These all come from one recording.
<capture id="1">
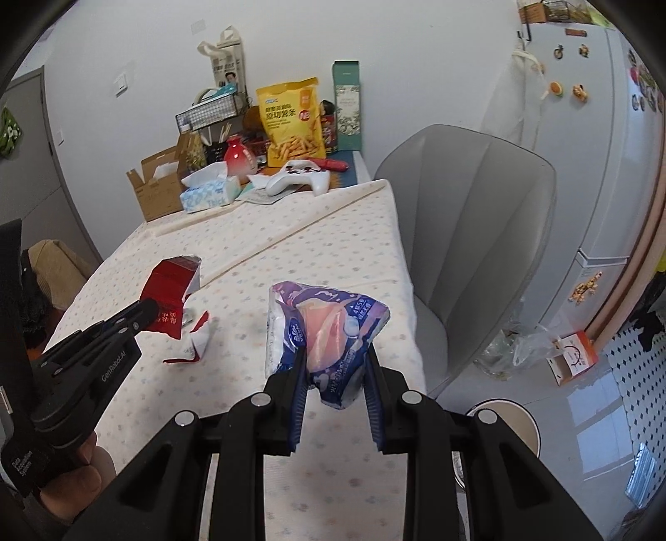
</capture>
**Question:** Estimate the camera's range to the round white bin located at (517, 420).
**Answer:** about 44.2 cm

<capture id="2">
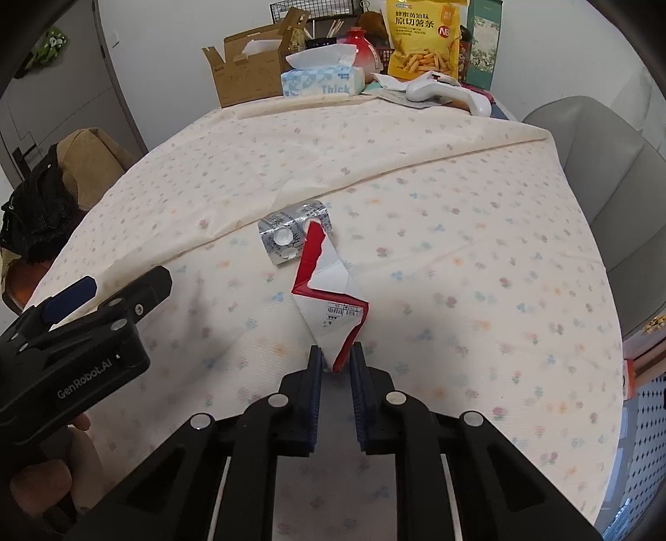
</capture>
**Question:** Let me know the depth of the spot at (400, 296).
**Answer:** about 14.9 cm

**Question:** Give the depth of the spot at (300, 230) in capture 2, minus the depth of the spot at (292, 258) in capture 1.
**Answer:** -23.8 cm

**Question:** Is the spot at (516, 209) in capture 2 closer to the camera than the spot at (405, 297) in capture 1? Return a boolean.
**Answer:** true

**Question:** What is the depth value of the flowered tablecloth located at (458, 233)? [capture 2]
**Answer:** about 17.4 cm

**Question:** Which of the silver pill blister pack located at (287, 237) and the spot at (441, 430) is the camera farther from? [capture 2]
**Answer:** the silver pill blister pack located at (287, 237)

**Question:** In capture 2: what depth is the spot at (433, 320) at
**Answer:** about 13.9 cm

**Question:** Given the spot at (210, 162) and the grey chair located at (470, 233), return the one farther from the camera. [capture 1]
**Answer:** the spot at (210, 162)

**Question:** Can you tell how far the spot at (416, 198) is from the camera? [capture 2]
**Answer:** about 19.7 cm

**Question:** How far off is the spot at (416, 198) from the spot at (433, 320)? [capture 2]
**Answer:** about 11.0 cm

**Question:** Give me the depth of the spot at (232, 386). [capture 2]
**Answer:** about 12.7 cm

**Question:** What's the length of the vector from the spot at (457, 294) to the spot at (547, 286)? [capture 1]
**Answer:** about 61.9 cm

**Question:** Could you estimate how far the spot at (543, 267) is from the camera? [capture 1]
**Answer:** about 79.9 cm

